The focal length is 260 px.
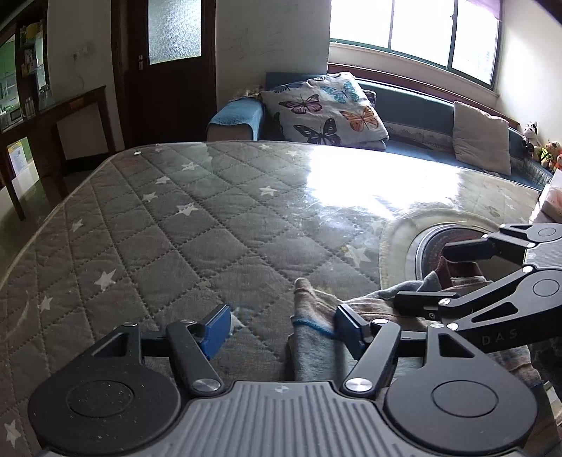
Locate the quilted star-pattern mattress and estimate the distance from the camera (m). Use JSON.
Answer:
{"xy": [175, 238], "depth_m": 0.244}

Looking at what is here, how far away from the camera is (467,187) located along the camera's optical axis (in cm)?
38.1

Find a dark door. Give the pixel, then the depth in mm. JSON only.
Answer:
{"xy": [169, 66], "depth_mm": 1561}

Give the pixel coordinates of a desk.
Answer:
(49, 136)

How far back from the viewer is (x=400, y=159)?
1.420 feet

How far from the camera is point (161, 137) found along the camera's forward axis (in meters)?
1.909

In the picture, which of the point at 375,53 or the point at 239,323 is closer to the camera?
the point at 239,323

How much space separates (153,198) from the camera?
0.985ft

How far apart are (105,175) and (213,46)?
1.619 metres

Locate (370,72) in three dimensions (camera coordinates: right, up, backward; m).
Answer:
(0.684, 1.366, -1.646)

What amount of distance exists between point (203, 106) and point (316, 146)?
172.4 centimetres

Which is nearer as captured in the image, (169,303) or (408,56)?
(169,303)

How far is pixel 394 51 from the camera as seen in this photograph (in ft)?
6.010

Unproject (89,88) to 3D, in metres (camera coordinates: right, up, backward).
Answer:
(-1.603, 1.310, -1.411)

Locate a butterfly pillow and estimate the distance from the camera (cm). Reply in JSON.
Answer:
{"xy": [322, 109], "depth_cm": 124.2}

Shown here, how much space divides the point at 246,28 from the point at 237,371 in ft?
6.294

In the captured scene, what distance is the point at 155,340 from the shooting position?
85 millimetres

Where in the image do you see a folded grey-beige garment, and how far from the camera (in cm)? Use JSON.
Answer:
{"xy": [316, 337], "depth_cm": 13.6}

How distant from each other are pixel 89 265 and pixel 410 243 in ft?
1.100

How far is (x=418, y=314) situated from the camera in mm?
157

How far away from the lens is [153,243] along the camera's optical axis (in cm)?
23.8

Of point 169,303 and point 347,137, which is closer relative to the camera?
point 169,303

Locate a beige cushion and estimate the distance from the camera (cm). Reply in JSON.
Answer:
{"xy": [481, 136], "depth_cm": 139.0}
